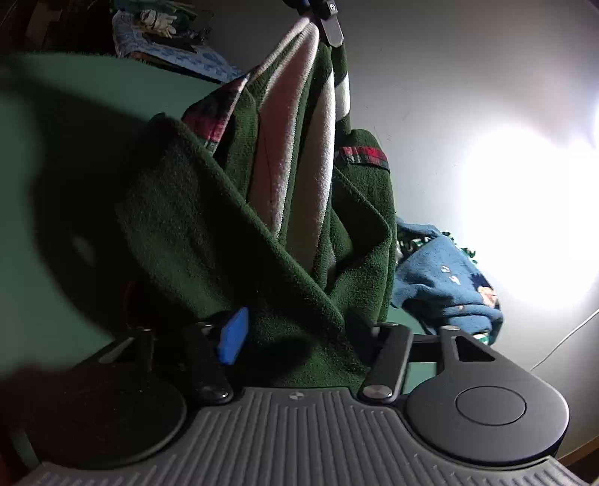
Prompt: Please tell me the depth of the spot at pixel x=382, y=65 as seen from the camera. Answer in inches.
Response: Seen from the camera, the spot at pixel x=382, y=65 lies at a depth of 25.3 in.

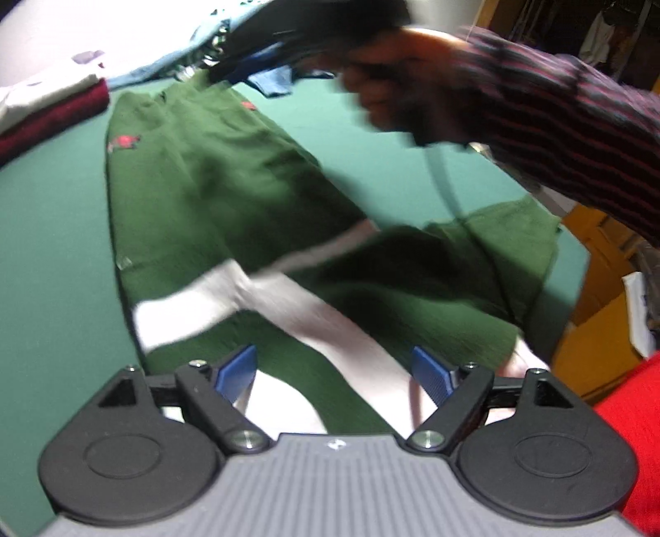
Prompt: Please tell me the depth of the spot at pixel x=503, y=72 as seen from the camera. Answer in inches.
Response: Seen from the camera, the spot at pixel x=503, y=72 lies at a depth of 5.7 in.

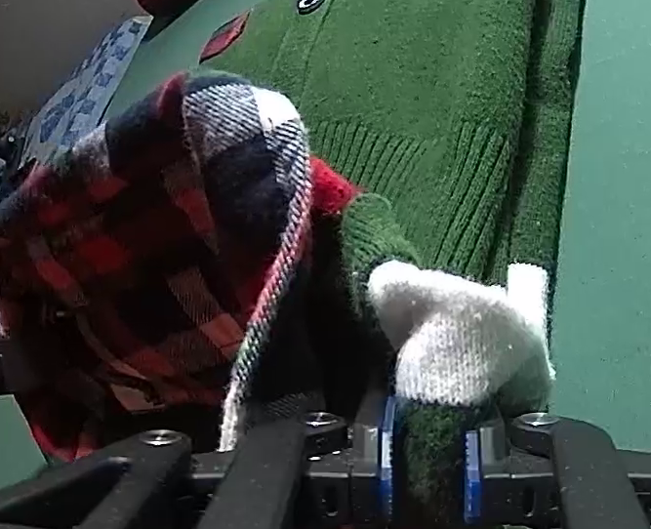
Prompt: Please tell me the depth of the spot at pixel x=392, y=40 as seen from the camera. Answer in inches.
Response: Seen from the camera, the spot at pixel x=392, y=40 lies at a depth of 10.3 in.

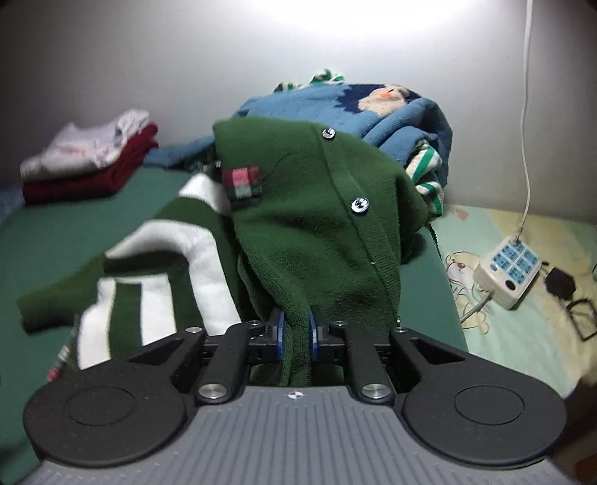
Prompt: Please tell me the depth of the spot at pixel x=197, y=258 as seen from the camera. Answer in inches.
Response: Seen from the camera, the spot at pixel x=197, y=258 lies at a depth of 8.8 in.

